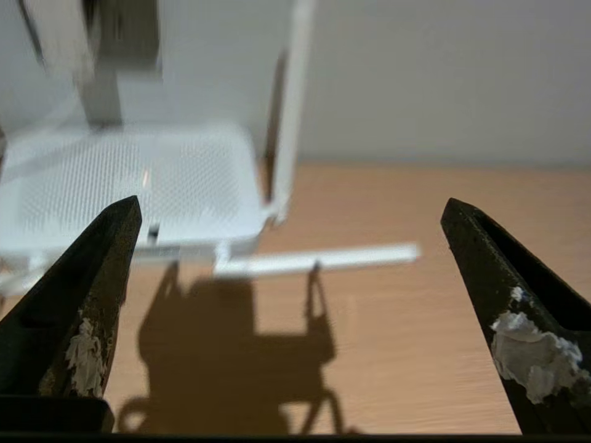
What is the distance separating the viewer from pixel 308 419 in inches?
10.71

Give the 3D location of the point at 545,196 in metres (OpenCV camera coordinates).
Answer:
(0.266, -0.026, 0.451)

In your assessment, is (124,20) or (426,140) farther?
(426,140)

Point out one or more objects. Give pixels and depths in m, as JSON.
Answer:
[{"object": "flat white router", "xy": [130, 185], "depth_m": 0.324}]

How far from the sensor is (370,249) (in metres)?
0.364

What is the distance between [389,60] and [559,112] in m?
0.241

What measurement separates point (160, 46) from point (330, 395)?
31.2 cm

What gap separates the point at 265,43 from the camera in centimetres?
35.4

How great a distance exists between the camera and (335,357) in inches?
11.87

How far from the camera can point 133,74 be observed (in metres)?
0.348

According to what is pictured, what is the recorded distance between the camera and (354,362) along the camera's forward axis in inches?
11.87

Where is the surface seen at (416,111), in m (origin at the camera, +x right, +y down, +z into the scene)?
(0.131, -0.120, 0.451)

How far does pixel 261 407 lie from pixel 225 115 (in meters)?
0.272

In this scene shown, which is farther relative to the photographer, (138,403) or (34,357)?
(138,403)

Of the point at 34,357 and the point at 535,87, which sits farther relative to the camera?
the point at 535,87

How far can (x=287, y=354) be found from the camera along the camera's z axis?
29.7cm

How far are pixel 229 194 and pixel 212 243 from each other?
0.164 feet

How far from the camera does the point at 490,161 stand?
53.8 centimetres
